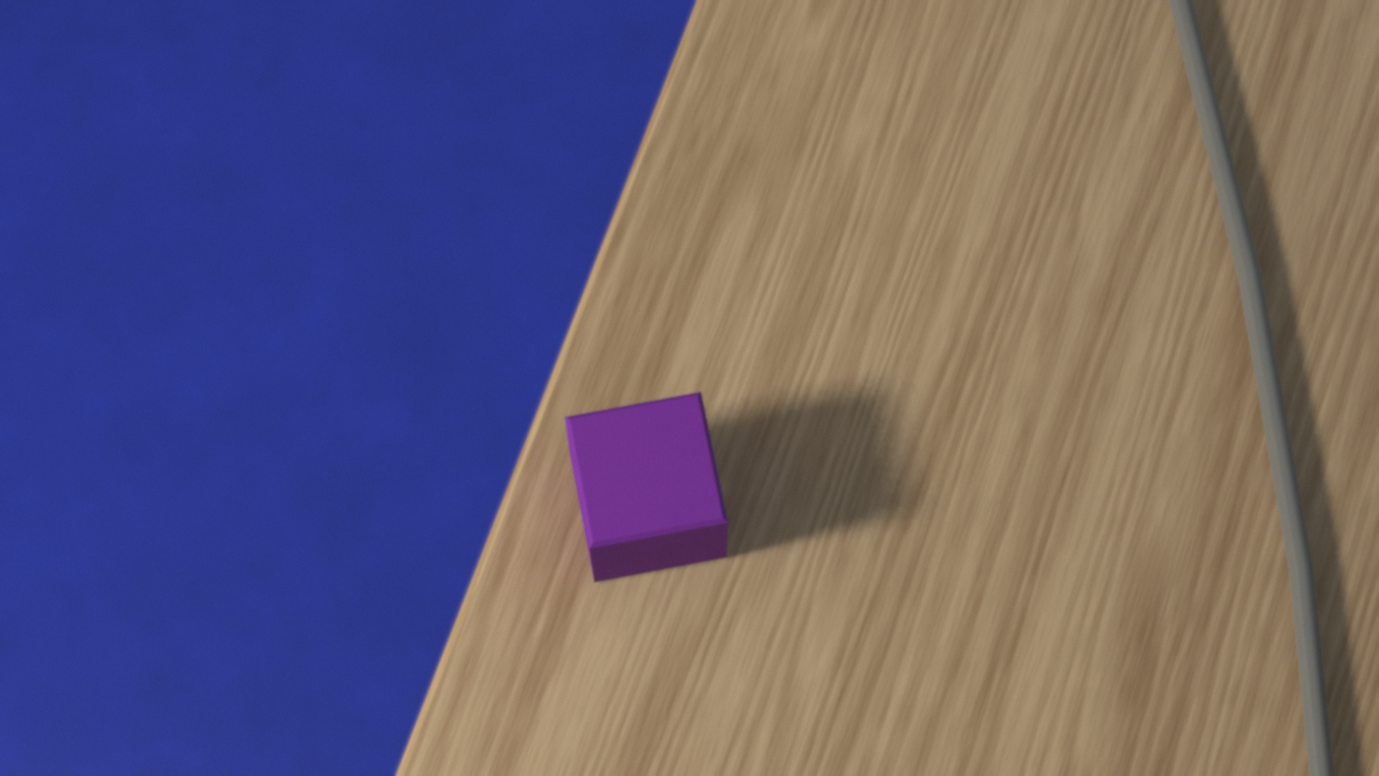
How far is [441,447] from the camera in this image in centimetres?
156.2

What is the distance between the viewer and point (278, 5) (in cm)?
164.9

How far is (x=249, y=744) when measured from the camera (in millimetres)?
1509

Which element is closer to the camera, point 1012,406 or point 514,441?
point 1012,406

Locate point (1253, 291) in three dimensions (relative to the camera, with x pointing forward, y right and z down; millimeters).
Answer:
(660, 130, -22)

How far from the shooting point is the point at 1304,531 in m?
0.642

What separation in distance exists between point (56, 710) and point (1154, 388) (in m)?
0.980

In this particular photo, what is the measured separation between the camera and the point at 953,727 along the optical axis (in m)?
0.633

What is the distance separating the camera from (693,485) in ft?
2.031

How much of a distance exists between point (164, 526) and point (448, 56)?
315 millimetres

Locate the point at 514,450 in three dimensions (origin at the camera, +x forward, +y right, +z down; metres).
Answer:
(1.562, -0.095, 0.034)

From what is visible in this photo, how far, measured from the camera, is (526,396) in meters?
1.572

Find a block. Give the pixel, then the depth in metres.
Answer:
(647, 486), 0.619 metres

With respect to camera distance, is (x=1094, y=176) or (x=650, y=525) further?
(x=1094, y=176)

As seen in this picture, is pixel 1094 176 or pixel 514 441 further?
pixel 514 441

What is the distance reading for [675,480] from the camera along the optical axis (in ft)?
2.033

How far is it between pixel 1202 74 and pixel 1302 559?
0.394 ft

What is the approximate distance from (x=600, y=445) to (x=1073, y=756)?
0.410 ft
